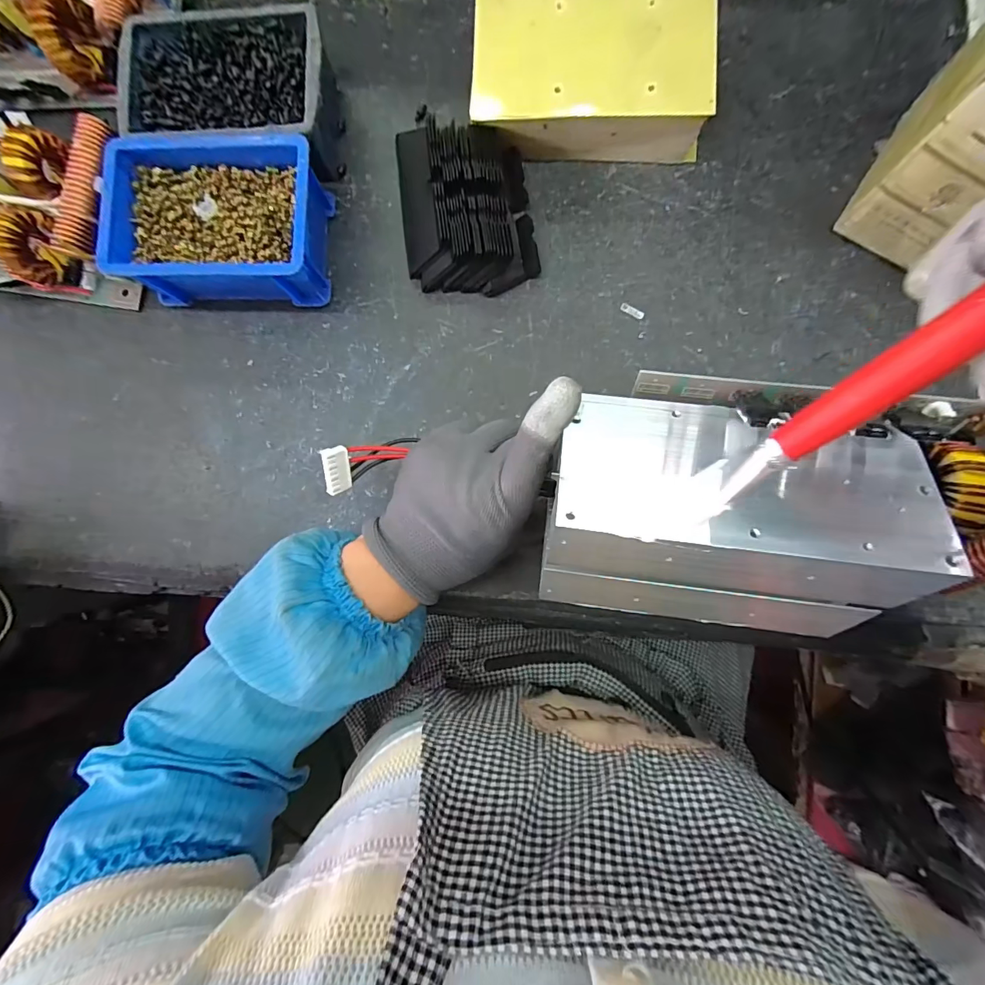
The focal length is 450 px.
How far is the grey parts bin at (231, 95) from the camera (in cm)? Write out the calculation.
Endpoints: (117, 93), (340, 93)
Actual size ≈ 16.9 cm
Apparent size = 340 - 117 = 223 px
Distance = focal length × actual size / apparent size = 450 × 16.9 / 223 = 34.1 cm
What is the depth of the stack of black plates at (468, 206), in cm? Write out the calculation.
Endpoints: (468, 125), (468, 293)
Actual size ≈ 12.6 cm
Apparent size = 293 - 125 = 168 px
Distance = focal length × actual size / apparent size = 450 × 12.6 / 168 = 33.8 cm
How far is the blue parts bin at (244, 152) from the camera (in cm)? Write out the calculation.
Endpoints: (99, 211), (334, 211)
Actual size ≈ 17.4 cm
Apparent size = 334 - 99 = 235 px
Distance = focal length × actual size / apparent size = 450 × 17.4 / 235 = 33.3 cm
